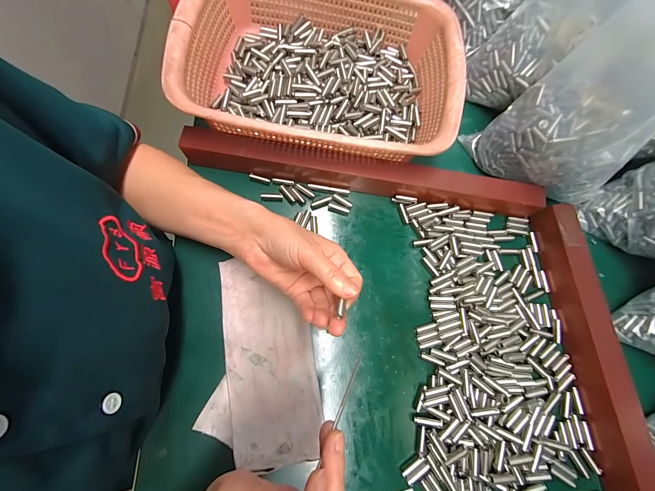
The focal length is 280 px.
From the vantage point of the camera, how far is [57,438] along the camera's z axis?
0.13m

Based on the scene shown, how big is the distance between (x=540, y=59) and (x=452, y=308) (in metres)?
0.29

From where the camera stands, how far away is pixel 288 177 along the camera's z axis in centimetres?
32.5

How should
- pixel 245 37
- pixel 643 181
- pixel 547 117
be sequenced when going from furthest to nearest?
pixel 245 37 → pixel 643 181 → pixel 547 117

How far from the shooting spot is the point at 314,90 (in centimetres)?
32.1

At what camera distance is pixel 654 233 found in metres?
0.28

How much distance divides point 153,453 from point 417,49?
53.2cm

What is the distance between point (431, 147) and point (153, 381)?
304 mm

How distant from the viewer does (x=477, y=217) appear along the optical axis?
1.086 ft

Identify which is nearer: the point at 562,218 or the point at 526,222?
the point at 562,218

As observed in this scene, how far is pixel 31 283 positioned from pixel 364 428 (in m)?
0.27

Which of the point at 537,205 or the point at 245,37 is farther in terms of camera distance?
the point at 245,37

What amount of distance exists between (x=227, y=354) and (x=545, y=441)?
1.030 ft

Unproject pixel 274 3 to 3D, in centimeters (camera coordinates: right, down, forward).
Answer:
(-6.6, -29.9, 34.4)

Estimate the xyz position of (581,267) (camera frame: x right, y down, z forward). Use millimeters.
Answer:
(269, 24, 293)

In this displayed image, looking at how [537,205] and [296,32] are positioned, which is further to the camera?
[296,32]

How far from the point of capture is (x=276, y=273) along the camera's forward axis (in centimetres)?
24.9

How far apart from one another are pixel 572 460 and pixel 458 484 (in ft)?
0.38

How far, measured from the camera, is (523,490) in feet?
0.84

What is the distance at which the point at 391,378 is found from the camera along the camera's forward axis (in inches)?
11.02

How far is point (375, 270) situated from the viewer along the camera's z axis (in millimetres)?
309

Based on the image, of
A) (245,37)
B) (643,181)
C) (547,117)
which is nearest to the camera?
(547,117)

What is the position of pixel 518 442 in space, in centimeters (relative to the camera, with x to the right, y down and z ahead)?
(17.5, 18.0, 25.3)
